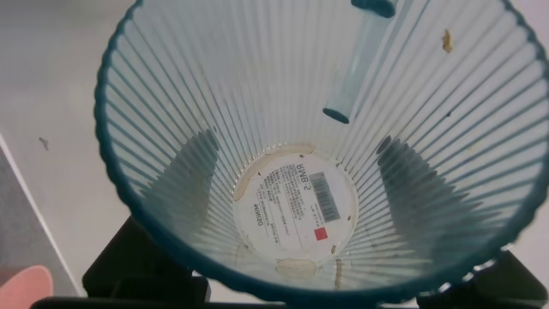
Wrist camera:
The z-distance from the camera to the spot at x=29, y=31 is 21 centimeters.
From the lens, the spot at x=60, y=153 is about 29 centimeters away.
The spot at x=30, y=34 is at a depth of 21 centimeters.
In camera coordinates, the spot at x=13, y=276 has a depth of 25 centimeters.
